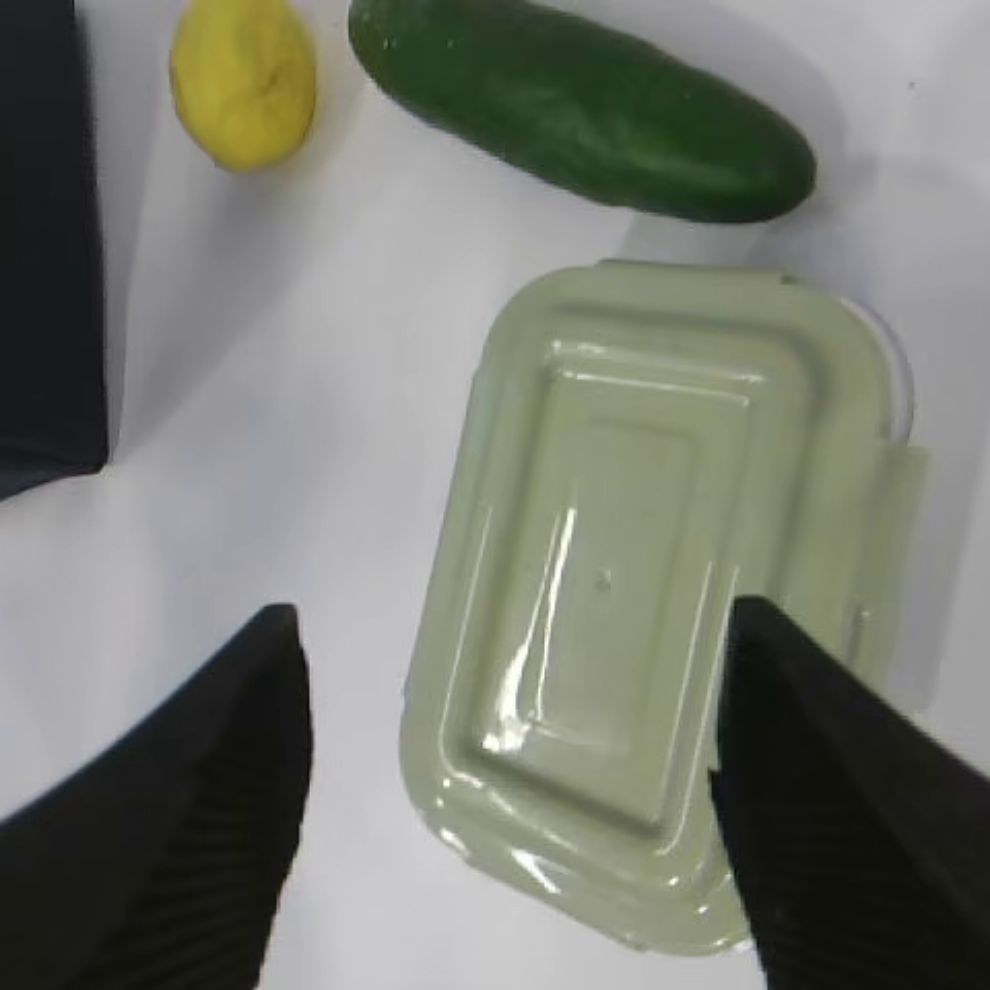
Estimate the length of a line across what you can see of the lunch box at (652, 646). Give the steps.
Physical size: about 14.6 cm
Endpoints: (590, 924), (737, 268)
Size in the image = sqrt((737 - 590)^2 + (924 - 268)^2) = 672 px
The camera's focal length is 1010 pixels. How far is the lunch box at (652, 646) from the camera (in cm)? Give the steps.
Depth = focal length * physical size / size in the image = 1010 * 14.6 / 672 = 21.9 cm
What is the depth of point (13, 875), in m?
0.07
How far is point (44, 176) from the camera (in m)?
0.41
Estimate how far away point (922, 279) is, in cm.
25.5
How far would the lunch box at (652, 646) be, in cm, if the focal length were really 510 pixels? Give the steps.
Depth = focal length * physical size / size in the image = 510 * 14.6 / 672 = 11.1 cm
